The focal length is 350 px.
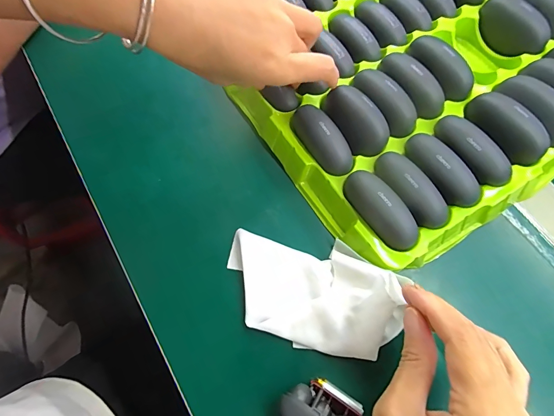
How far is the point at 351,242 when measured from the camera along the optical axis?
0.893 feet

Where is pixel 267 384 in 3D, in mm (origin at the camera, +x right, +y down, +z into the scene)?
(-7, 127, 250)

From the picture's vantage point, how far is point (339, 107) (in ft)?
0.93

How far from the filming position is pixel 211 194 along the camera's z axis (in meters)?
0.31

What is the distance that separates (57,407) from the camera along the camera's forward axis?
367 millimetres

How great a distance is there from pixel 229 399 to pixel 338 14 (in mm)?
349

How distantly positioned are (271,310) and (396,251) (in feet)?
0.34

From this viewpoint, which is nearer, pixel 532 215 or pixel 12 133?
pixel 532 215

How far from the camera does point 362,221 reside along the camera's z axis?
0.26 metres

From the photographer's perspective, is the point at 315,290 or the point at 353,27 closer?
the point at 315,290

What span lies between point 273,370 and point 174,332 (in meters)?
0.08

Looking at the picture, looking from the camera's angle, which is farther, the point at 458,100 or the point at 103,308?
the point at 103,308

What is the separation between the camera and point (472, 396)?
155mm

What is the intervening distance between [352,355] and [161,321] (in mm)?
144

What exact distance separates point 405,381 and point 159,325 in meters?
0.18

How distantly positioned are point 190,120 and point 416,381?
0.923 ft

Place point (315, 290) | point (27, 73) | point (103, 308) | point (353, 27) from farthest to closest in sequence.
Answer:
point (103, 308) → point (27, 73) → point (353, 27) → point (315, 290)

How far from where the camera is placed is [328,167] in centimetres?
27.8

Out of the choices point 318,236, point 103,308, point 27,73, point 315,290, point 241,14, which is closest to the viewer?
point 241,14

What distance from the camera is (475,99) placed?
28.8 cm

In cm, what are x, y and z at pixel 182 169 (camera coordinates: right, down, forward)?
(-8.8, -3.6, 31.9)

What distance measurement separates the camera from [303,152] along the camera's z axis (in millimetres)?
287

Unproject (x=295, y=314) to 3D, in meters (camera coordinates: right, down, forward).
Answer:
(0.014, 0.080, 0.258)
